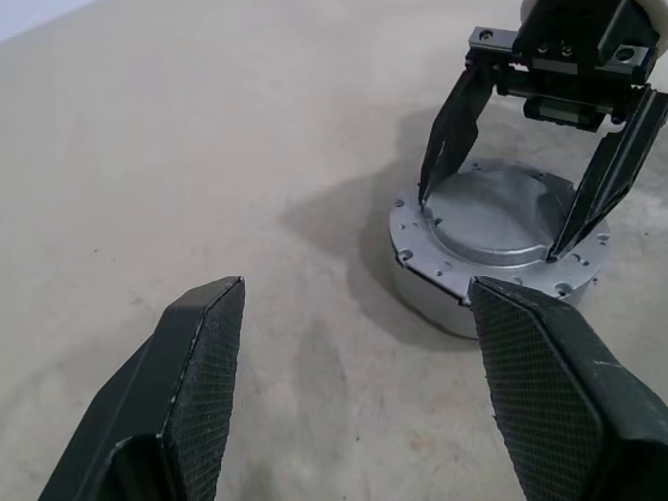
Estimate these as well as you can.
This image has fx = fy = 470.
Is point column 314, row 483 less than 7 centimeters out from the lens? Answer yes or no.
No.
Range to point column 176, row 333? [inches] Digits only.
2.8
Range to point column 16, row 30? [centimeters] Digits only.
53.5
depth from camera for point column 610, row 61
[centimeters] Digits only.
19.0
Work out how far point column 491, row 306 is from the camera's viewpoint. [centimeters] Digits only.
9.7
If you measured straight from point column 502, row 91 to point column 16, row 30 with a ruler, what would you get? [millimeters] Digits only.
576
